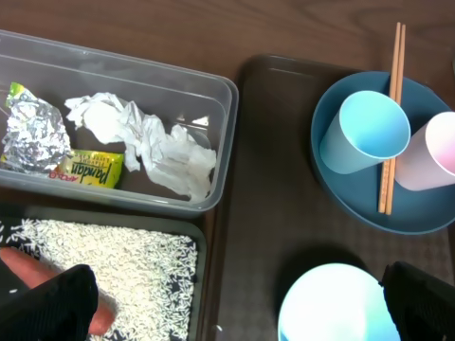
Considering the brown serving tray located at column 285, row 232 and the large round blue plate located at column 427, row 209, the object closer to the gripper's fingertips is the brown serving tray.
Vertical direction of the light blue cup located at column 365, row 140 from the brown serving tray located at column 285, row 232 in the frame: up
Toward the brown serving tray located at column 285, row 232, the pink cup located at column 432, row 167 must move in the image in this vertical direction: down.
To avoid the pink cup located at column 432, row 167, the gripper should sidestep left.
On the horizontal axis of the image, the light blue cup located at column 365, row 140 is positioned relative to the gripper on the right.
